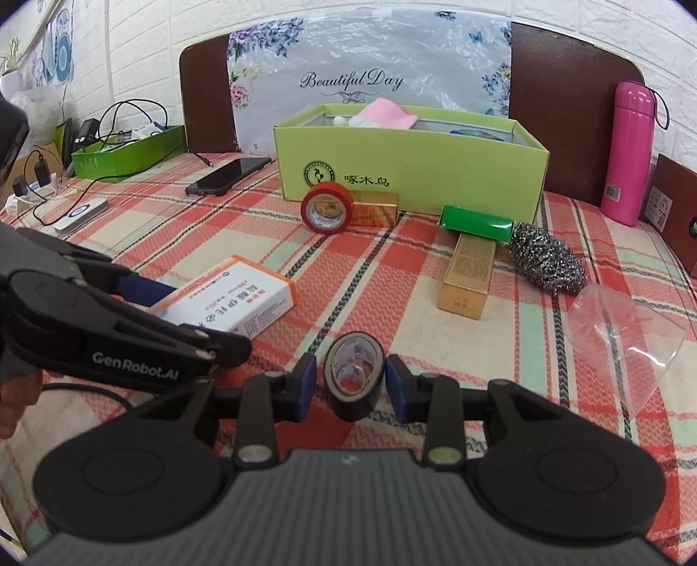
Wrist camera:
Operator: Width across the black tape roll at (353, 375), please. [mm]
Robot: My estimate is 25 mm.
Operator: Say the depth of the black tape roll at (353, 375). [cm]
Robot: 14.1 cm.
